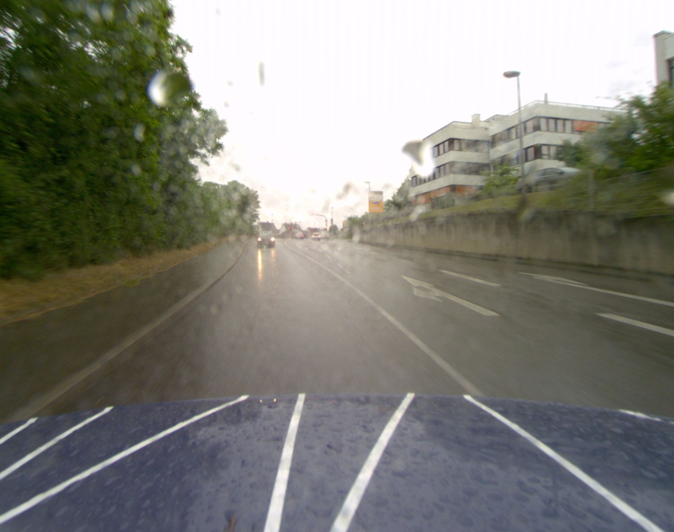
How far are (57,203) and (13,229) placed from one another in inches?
60.1

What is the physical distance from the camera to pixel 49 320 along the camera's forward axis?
213 inches

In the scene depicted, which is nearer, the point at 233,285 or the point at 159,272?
the point at 233,285

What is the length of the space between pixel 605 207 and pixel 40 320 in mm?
15385

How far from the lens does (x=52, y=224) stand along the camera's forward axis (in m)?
6.78

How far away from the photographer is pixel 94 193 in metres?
8.00

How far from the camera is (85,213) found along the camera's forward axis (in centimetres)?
761

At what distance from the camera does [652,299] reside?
937 centimetres

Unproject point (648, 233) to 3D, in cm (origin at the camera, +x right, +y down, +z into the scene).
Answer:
(798, -91, 925)

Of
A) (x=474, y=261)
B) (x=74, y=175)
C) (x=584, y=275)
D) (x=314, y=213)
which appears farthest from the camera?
(x=314, y=213)

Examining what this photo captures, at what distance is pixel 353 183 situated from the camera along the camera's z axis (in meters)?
40.3

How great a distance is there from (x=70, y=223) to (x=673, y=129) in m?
18.0

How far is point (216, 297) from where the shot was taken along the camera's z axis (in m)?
8.11

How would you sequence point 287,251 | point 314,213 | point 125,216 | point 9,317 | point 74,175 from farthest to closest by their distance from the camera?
point 314,213 > point 287,251 > point 125,216 > point 74,175 > point 9,317

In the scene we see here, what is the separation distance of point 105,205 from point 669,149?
17.9 m

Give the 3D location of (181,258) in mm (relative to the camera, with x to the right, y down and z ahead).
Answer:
(-7343, -347, 14437)

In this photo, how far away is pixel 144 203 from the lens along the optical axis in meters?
11.3

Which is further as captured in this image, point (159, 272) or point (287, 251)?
point (287, 251)

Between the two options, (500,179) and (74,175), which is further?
(500,179)

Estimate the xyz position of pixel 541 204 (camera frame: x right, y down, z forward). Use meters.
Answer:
(8.76, -2.76, 14.82)

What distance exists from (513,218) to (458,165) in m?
39.3

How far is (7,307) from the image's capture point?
508 cm

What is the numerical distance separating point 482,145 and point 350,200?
2210cm
